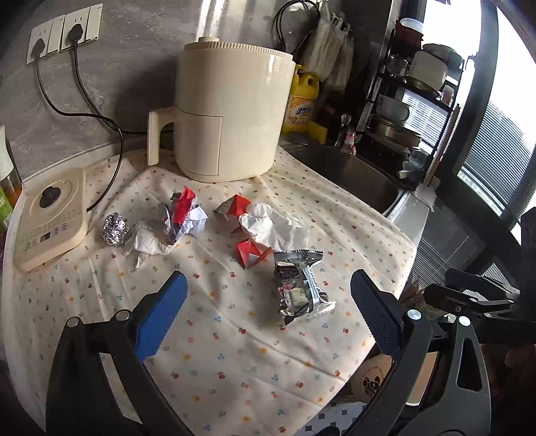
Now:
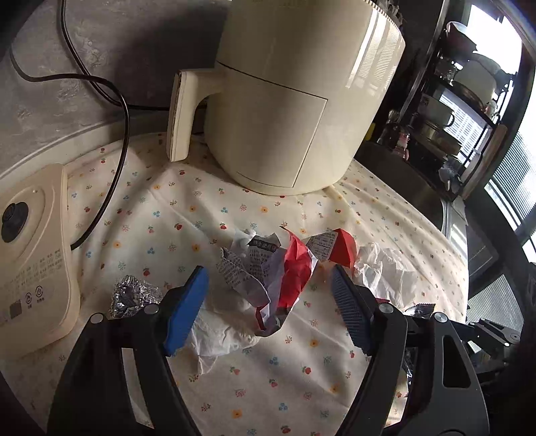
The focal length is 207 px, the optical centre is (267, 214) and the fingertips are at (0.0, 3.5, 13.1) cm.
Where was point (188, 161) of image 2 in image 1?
[159, 165]
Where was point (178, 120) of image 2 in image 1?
[150, 140]
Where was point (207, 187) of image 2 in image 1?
[167, 178]
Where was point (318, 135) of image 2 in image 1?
[225, 139]
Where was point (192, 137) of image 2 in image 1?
[162, 150]
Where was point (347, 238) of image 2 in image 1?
[240, 200]
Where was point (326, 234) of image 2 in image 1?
[229, 199]
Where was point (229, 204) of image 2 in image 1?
[178, 187]
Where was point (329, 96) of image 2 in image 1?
[223, 114]
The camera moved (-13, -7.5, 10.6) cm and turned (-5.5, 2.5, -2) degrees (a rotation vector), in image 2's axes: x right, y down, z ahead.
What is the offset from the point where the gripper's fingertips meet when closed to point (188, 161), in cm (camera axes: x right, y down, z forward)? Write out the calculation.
In image 1: (159, 165)
Lens distortion: too large to triangulate
Depth ≈ 23.9 cm
Right of the camera ≈ -9.9 cm
Down from the camera ≈ -6.6 cm
From the fingertips = (right, down, depth) - fingertips = (-9.9, -6.6, 23.9) - (0.0, 3.5, 13.1) = (-9.9, -10.1, 10.8) cm
Between the fingers? no
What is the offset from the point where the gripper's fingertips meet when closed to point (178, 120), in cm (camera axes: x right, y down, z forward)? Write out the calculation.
In image 1: (150, 140)
Lens distortion: too large to triangulate
Depth ≈ 18.8 cm
Right of the camera ≈ -9.5 cm
Down from the camera ≈ -10.0 cm
From the fingertips = (right, down, depth) - fingertips = (-9.5, -10.0, 18.8) - (0.0, 3.5, 13.1) = (-9.5, -13.5, 5.7) cm
Between the fingers? no
